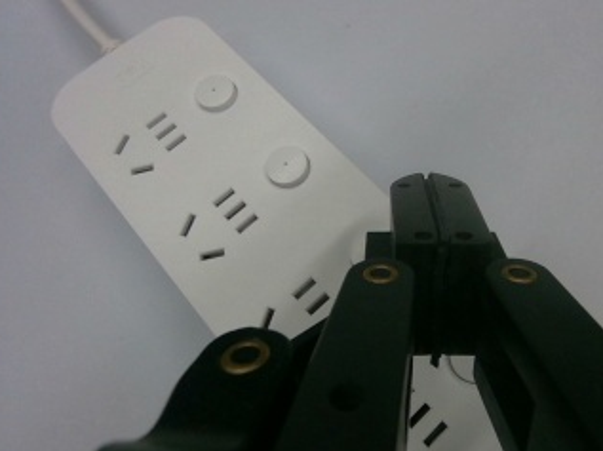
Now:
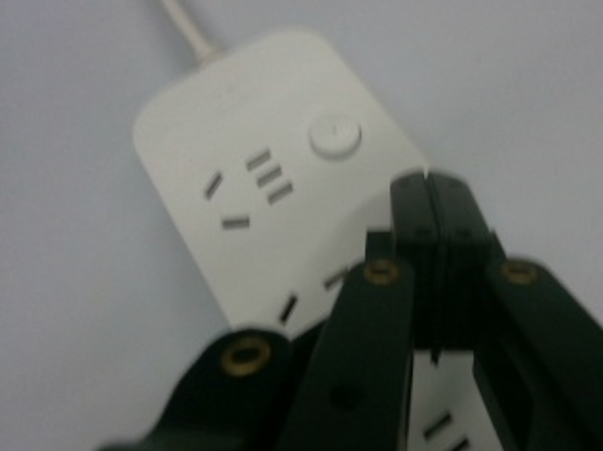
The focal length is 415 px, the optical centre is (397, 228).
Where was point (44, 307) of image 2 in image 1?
[0, 274]
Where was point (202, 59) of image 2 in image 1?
[106, 50]
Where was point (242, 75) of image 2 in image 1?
[137, 58]
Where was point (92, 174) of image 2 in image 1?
[28, 163]
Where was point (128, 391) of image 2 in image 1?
[80, 327]
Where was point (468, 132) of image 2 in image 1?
[344, 85]
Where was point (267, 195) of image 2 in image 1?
[165, 146]
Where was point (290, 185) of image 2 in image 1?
[183, 136]
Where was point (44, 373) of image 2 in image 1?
[7, 325]
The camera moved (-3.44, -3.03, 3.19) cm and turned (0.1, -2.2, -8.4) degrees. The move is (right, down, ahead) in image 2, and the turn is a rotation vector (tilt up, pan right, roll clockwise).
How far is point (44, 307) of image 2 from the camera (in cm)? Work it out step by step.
Match in image 1: (0, 274)
Lens distortion: small
With the camera's turn undone = (0, 274) rotated by (-0.1, 2.2, 8.4) degrees = (27, 218)
Shift in y = 218 − 307 = -89 px
Pixels from centre = 218 − 228 = -10 px
Depth = (focal length × move down − pixels from centre × move ahead) ÷ shift = (415 × (-3.03) − (-10) × 3.19) ÷ (-89) = (-1257.45 − (-31.9)) ÷ (-89) = -1225.55 ÷ (-89) = 13.8 cm
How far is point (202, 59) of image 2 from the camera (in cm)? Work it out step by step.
Match in image 1: (106, 50)
Lens distortion: small
With the camera's turn undone = (106, 50) rotated by (-0.1, 2.2, 8.4) degrees = (157, 17)
Shift in x = 157 − 202 = -45 px
Pixels from centre = 157 − 397 = -240 px
Depth = (focal length × move right − pixels from centre × move ahead) ÷ shift = (415 × (-3.44) − (-240) × 3.19) ÷ (-45) = (-1427.6 − (-765.6)) ÷ (-45) = -662 ÷ (-45) = 14.7 cm
